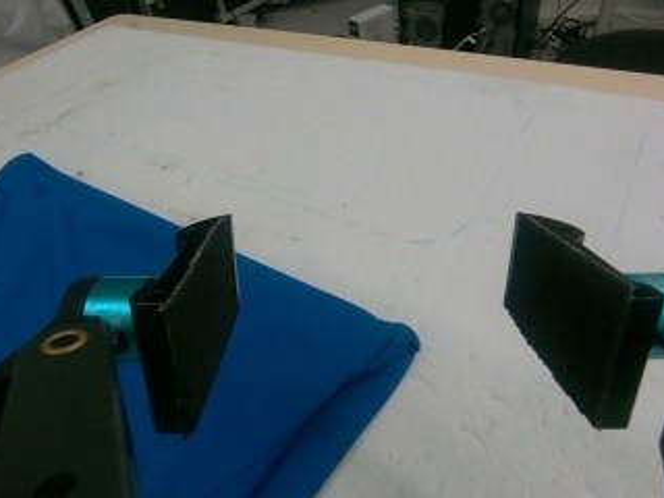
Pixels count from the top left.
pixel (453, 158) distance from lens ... 303 millimetres
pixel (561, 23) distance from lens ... 1759 millimetres
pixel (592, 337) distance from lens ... 79 millimetres
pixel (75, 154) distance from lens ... 383 millimetres
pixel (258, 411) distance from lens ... 195 millimetres
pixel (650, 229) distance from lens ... 238 millimetres
